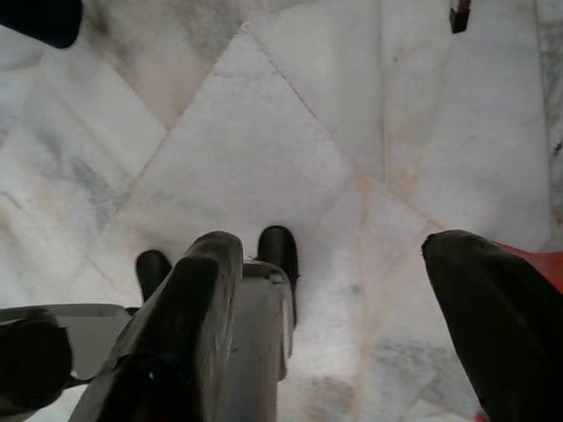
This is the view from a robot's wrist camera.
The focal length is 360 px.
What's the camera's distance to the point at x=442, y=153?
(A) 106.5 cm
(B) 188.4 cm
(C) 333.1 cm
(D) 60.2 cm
D

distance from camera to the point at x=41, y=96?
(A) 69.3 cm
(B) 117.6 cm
A

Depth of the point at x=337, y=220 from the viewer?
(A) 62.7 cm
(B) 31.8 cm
A

